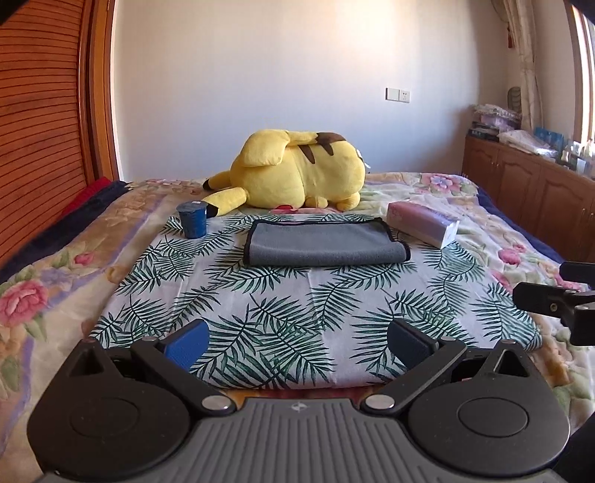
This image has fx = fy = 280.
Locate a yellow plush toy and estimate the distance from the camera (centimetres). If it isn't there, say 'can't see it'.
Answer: (297, 174), 70.2 cm
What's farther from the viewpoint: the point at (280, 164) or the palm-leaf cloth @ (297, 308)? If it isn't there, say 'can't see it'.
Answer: the point at (280, 164)
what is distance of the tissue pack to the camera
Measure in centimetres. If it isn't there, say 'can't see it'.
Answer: 53.3 cm
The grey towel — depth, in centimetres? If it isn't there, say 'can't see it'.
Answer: 49.5 cm
